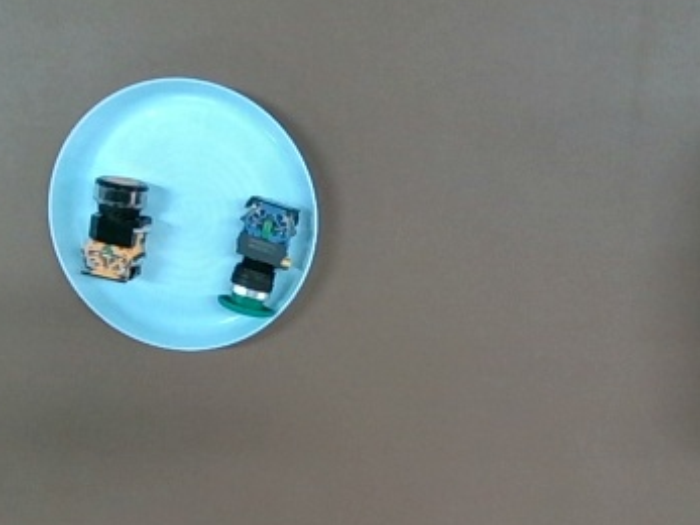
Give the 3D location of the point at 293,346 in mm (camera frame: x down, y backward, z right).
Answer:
(62, -569, -41)

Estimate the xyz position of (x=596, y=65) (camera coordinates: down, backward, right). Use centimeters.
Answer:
(-13.1, -53.2, 16.5)

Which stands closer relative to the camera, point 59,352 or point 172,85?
point 172,85

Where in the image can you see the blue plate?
(261, 249)

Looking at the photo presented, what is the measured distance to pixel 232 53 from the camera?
0.544 metres

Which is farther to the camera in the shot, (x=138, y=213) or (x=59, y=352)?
(x=59, y=352)

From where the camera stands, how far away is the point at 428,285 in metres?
0.558

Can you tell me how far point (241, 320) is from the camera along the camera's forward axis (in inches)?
21.89

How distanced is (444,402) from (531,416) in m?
0.065

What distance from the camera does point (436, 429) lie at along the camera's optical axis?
0.572 m

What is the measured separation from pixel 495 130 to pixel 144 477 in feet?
1.195

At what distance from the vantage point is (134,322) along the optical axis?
562mm

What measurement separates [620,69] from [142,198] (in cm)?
33.3

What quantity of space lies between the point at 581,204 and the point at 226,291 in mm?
257

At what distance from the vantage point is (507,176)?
54.4 cm

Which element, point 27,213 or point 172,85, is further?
point 27,213

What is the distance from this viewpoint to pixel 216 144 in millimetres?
548

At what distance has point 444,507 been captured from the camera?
580 mm
